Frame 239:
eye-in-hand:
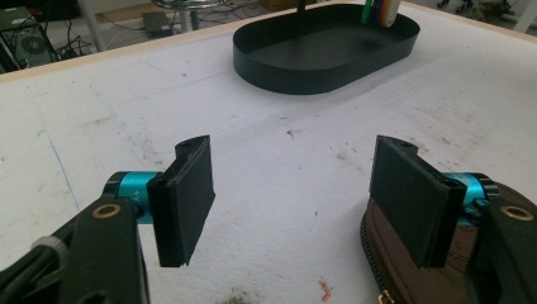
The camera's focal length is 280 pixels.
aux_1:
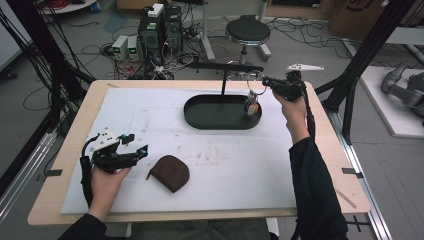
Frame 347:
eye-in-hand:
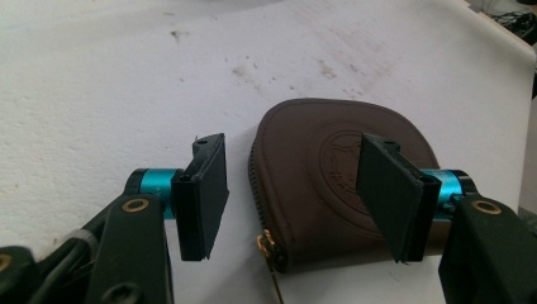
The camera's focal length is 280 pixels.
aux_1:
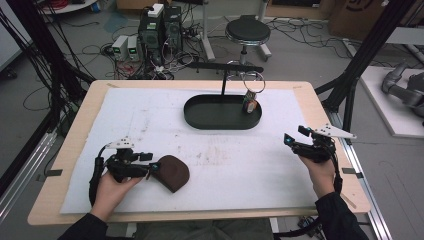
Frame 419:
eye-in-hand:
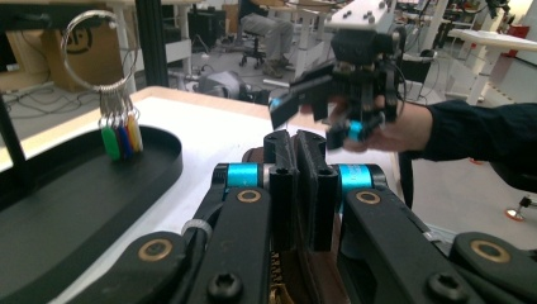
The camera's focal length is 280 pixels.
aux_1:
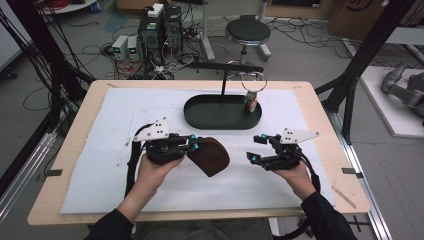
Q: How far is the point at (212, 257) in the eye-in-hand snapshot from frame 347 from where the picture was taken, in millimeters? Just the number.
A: 119
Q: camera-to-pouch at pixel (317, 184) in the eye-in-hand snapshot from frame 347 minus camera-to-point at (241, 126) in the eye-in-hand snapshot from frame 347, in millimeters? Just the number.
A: -37
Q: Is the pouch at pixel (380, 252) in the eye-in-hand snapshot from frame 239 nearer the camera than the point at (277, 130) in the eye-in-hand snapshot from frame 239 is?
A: yes
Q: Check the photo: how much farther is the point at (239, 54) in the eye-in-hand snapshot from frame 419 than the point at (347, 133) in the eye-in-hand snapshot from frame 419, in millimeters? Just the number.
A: 3581
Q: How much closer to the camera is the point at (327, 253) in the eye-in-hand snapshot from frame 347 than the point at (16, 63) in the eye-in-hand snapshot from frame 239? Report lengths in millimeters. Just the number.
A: 1103
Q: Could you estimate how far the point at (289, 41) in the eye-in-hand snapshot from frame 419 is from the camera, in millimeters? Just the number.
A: 3189
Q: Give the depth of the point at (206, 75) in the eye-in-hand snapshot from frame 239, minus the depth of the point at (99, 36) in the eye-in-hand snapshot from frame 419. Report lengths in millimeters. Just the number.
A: -1903
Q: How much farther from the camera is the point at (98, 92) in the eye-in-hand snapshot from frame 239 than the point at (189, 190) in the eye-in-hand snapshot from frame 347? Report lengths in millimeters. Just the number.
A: 219
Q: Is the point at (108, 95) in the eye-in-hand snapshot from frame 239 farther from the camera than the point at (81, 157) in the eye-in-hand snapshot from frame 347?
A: yes
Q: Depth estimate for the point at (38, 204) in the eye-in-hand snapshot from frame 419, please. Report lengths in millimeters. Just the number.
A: 299
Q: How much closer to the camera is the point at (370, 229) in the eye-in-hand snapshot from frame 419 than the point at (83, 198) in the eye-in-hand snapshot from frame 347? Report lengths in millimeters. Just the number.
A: 55
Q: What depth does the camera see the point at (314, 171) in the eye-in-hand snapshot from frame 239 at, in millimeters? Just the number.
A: 220
